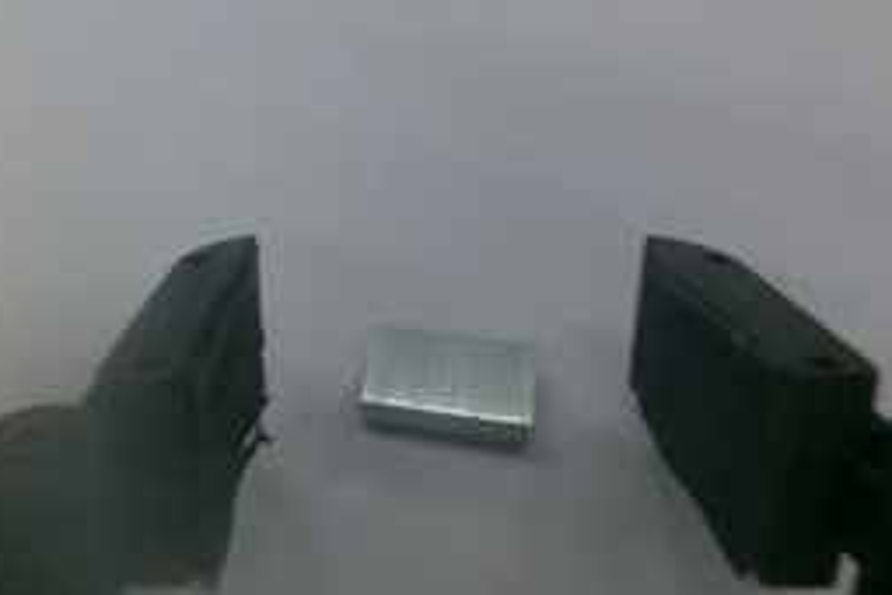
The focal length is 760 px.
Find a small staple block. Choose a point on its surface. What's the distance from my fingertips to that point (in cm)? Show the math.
Where the fingertips would meet: pixel (440, 288), depth ~ 11.2 cm
Small staple block: pixel (449, 386), depth ~ 10.7 cm
Forward = object depth - fingertip depth = 10.7 - 11.2 = -0.5 cm
Right of the fingertips ~ 0.1 cm
Down from the fingertips ~ 1.3 cm
Total distance = sqrt(forward**2 + right**2 + down**2) = sqrt((-0.5)**2 + 0.1**2 + 1.3**2) = 1.4 cm
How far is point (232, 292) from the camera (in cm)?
8.3
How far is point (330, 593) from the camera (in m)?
0.10
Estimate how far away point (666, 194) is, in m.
0.13
